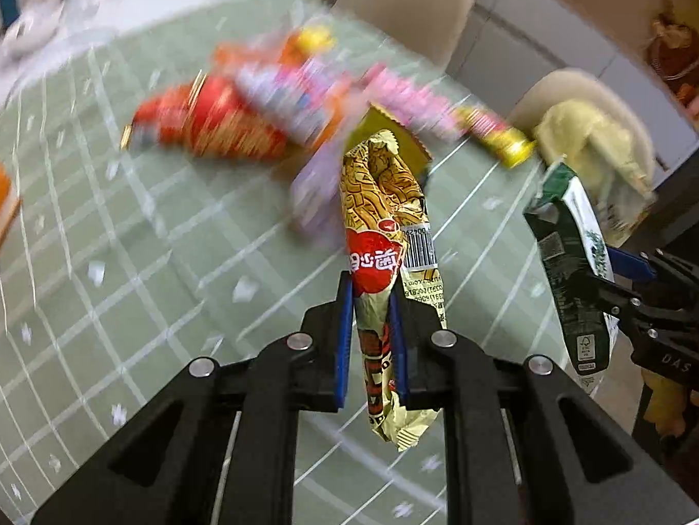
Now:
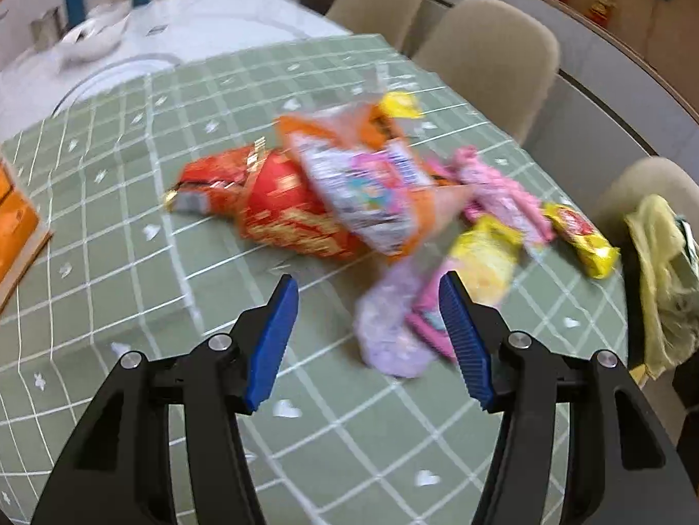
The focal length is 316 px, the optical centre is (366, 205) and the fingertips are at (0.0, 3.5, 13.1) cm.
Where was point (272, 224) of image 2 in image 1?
[213, 132]
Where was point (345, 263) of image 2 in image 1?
[278, 162]
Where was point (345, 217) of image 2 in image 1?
[271, 117]
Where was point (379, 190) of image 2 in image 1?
[297, 95]
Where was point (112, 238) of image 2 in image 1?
[78, 186]
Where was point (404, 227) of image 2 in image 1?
[321, 122]
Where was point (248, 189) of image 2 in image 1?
[191, 109]
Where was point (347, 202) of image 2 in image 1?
[272, 105]
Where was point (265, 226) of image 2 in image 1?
[207, 135]
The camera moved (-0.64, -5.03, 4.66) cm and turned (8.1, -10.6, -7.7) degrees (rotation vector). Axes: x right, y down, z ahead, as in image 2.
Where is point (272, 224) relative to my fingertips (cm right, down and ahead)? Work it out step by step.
Match in image 1: (213, 132)
Lens distortion: too large to triangulate
Estimated depth ≈ 19.7 cm
Right of the camera ≈ -6.1 cm
Down from the camera ≈ 1.3 cm
Offset = (right, down, depth) − fingertips = (-6.1, 1.3, 19.7) − (0.0, 3.5, 13.1) = (-6.1, -2.2, 6.6) cm
Between the fingers? no
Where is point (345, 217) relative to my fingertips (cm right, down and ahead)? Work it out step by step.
Match in image 1: (271, 117)
Lens distortion: too large to triangulate
Estimated depth ≈ 18.9 cm
Right of the camera = (x − centre x) × depth / focal length = (345 − 366) × 18.9 / 316 = -1.3 cm
Down from the camera = (y − centre y) × depth / focal length = (217 − 205) × 18.9 / 316 = 0.7 cm
Offset = (right, down, depth) − fingertips = (-1.3, 0.7, 18.9) − (0.0, 3.5, 13.1) = (-1.3, -2.8, 5.8) cm
Between the fingers? no
